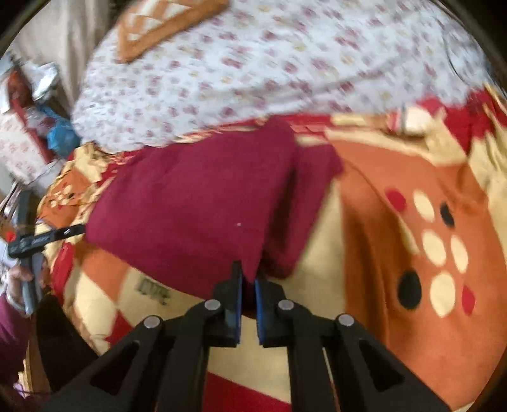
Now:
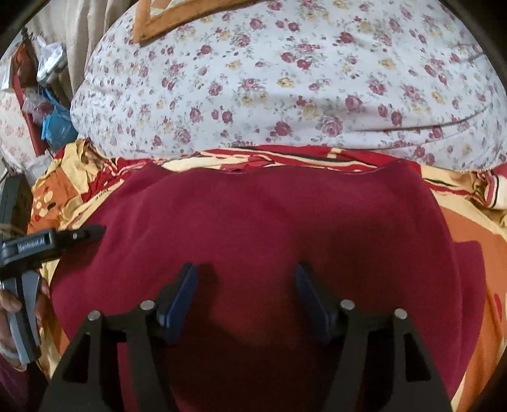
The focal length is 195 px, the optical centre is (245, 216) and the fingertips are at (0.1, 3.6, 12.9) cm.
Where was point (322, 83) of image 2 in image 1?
[250, 75]
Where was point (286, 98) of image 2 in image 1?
[227, 91]
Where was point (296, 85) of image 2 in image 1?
[233, 81]
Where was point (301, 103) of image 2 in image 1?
[237, 92]
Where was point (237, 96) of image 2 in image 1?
[198, 95]
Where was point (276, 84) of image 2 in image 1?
[220, 83]
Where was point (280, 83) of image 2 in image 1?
[223, 82]
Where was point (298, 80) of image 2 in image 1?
[234, 77]
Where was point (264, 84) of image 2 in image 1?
[213, 84]
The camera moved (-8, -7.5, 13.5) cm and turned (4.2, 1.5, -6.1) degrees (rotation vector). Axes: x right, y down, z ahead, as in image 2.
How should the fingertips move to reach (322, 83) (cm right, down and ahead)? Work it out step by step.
Match in image 1: (250, 75)
Lens distortion: too large to triangulate
Estimated depth ≈ 21.6 cm
Right of the camera ≈ 11.2 cm
Down from the camera ≈ -19.2 cm
Offset = (right, down, depth) − fingertips = (11.2, -19.2, 21.6) − (0.1, 3.6, 12.9) = (11.1, -22.8, 8.7) cm
Between the fingers? no
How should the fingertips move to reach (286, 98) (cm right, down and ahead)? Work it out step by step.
Match in image 1: (227, 91)
Lens distortion: too large to triangulate
Estimated depth ≈ 23.8 cm
Right of the camera ≈ 5.9 cm
Down from the camera ≈ -17.0 cm
Offset = (right, down, depth) − fingertips = (5.9, -17.0, 23.8) − (0.1, 3.6, 12.9) = (5.8, -20.6, 10.9) cm
Between the fingers? no
